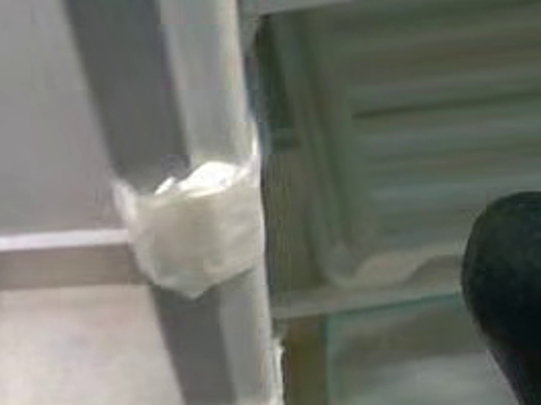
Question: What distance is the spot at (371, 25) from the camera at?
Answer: Looks like 482 millimeters.

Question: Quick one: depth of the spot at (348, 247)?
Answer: 397 millimeters from the camera.

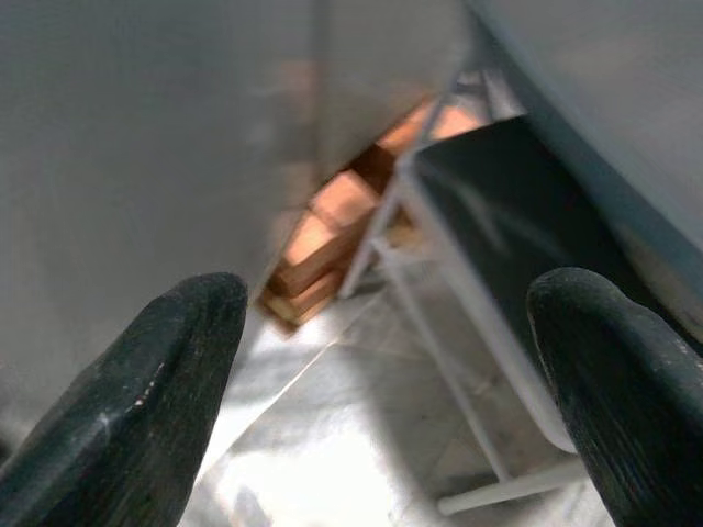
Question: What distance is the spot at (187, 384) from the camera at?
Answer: Looks like 71 millimeters.

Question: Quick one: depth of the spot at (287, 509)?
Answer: 685 millimeters from the camera.

